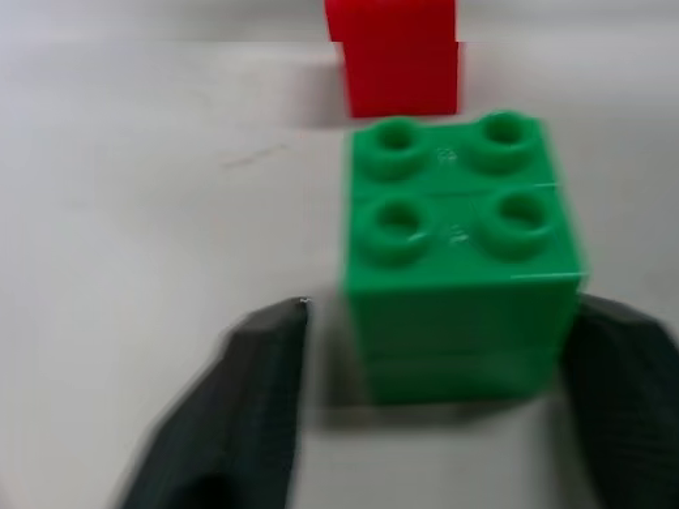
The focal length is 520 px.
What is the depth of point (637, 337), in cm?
8.1
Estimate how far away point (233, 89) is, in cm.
15.7
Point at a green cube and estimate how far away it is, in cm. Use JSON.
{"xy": [465, 265], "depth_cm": 7.2}
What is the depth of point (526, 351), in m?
0.08
